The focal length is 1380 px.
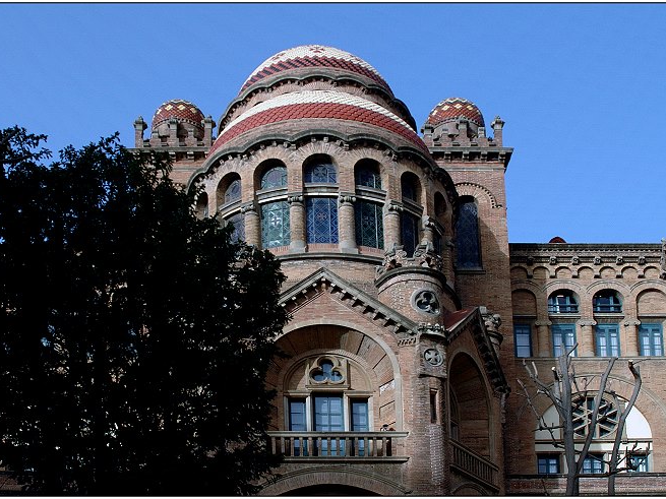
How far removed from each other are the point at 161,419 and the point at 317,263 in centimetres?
1427

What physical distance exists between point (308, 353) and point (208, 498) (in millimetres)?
13900

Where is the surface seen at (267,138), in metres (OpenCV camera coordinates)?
(-1.93, -3.29, 40.97)

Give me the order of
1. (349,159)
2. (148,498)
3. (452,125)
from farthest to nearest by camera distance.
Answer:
1. (452,125)
2. (349,159)
3. (148,498)

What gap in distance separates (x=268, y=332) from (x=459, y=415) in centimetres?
1277

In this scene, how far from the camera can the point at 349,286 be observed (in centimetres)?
3647

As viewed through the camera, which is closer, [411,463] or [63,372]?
[63,372]

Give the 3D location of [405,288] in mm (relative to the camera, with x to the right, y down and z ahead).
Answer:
(1949, 1043, 37164)

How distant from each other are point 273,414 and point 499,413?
7.77 m

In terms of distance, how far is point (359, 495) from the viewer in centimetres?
3496

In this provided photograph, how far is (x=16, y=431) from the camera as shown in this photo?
2491 cm

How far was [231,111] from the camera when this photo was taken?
4715cm

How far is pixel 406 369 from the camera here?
35.7 m

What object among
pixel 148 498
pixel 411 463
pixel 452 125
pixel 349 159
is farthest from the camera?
pixel 452 125

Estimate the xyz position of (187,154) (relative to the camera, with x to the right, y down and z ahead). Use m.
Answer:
(-5.18, -3.37, 49.20)

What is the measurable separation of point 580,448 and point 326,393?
12.3 meters

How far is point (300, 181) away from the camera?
133 ft

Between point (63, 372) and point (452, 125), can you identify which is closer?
point (63, 372)

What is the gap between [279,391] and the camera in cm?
3684

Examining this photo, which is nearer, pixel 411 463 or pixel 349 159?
pixel 411 463

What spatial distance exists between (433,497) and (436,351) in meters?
4.54

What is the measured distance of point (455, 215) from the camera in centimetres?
4713

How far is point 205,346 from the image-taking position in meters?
26.4
